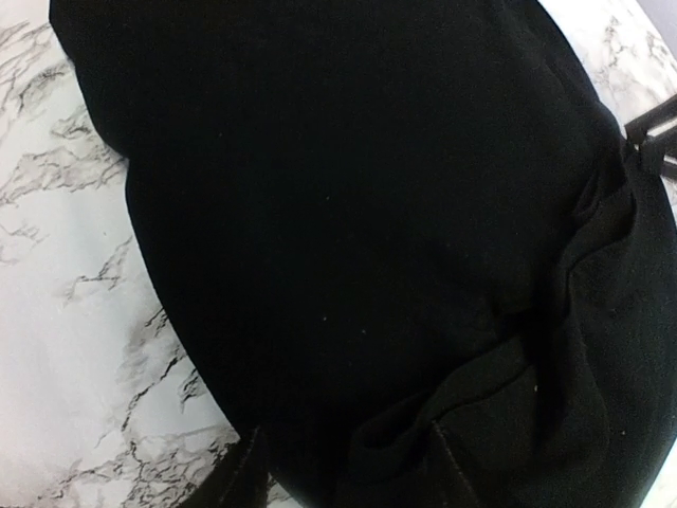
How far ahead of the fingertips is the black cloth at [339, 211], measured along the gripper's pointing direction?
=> Around 55 mm to go.
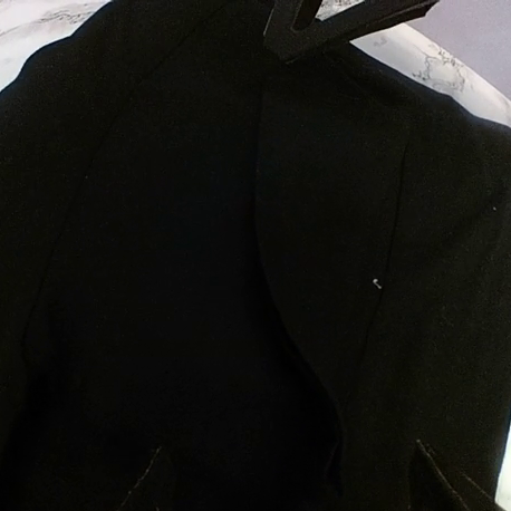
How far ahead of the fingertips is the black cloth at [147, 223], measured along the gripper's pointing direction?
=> Around 67 mm to go.
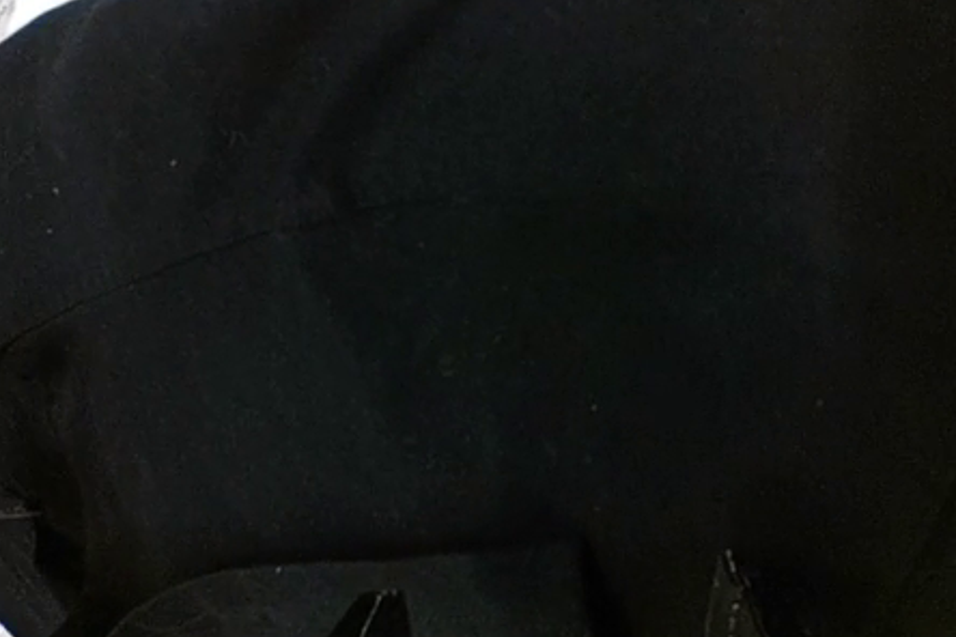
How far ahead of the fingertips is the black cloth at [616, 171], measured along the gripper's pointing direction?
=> Around 30 mm to go.
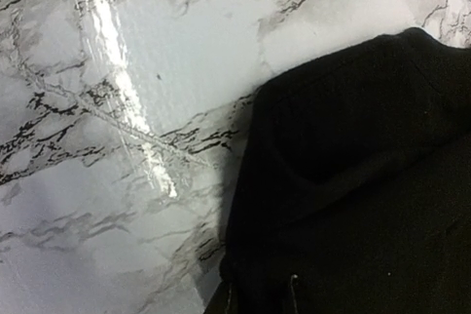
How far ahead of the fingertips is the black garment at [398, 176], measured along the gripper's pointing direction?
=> Around 50 mm to go.
